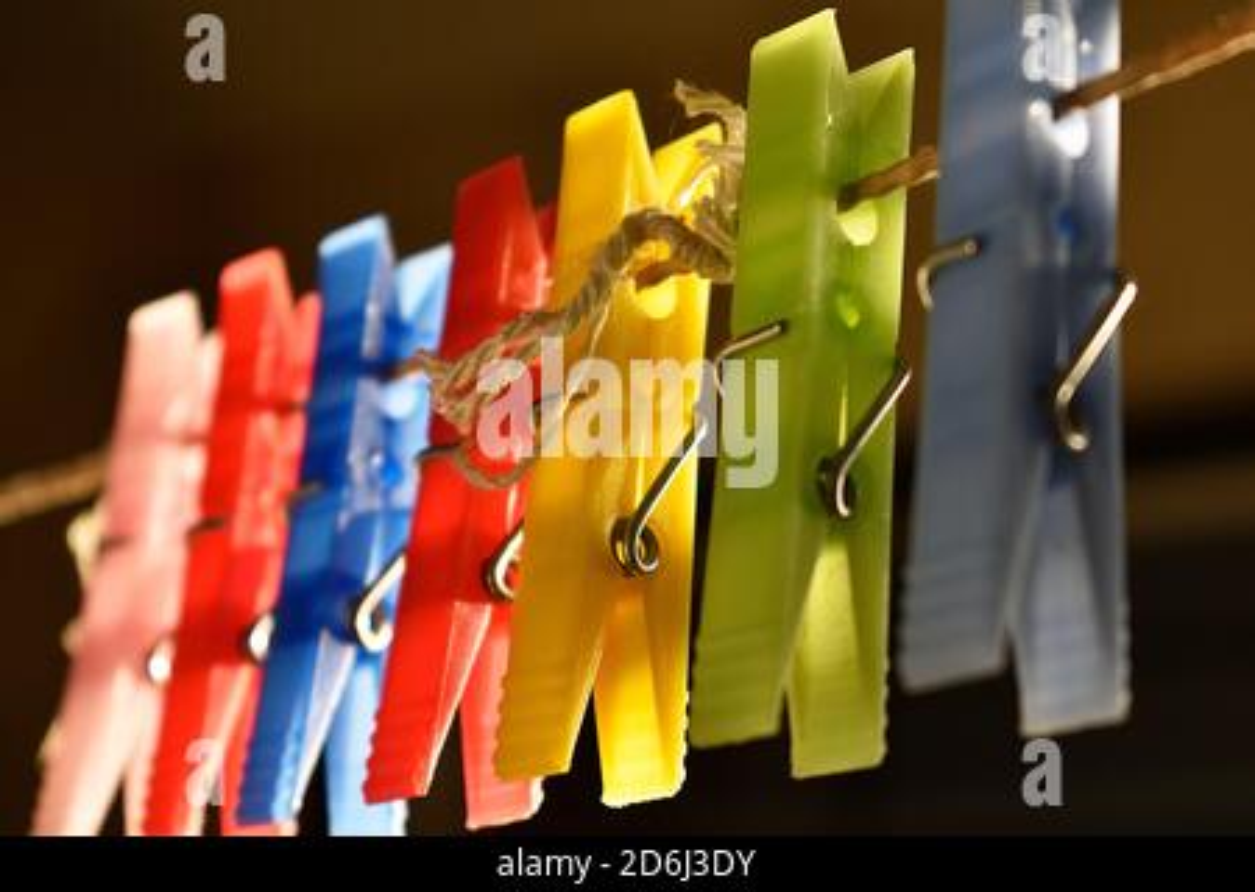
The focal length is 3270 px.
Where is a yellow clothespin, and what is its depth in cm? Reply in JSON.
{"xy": [598, 500], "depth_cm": 34.2}
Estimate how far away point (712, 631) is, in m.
0.32
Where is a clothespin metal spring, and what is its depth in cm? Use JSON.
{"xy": [1077, 358], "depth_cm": 31.0}
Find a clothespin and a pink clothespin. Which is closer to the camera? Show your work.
Clothespin: pixel (821, 408), depth: about 32.7 cm
Pink clothespin: pixel (135, 578), depth: about 41.7 cm
Compare the depths: 32.7 < 41.7
Answer: clothespin
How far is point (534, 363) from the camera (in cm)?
35.8
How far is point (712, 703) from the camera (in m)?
0.32
